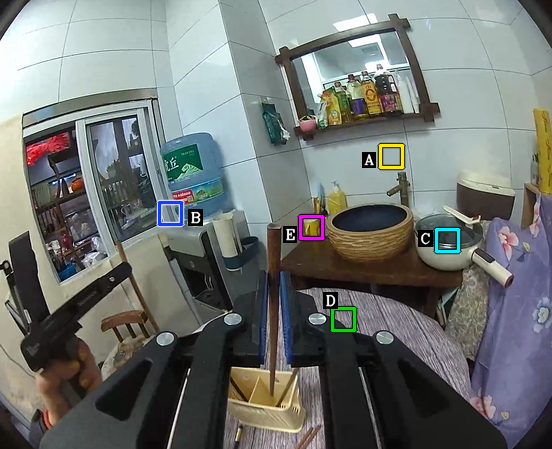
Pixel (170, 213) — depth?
1106 mm
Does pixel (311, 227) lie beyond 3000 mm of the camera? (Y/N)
N
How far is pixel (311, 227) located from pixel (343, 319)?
631 mm
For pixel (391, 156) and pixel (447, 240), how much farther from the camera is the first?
387 mm
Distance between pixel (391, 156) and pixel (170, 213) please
1187 mm
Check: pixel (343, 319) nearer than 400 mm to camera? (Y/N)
N
